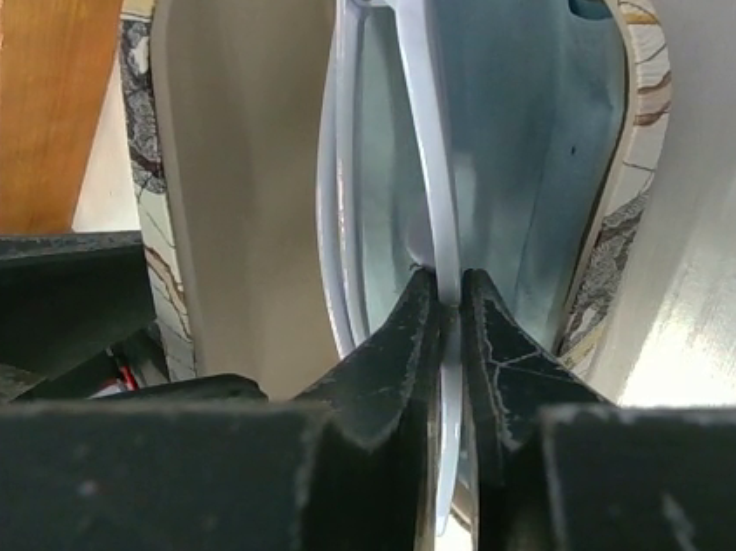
[INFO] left or right from the fingertips to the light-blue cloth at (534, 49): right
[INFO] the light-blue cloth at (534, 49) axial distance ahead of gripper: 17 mm
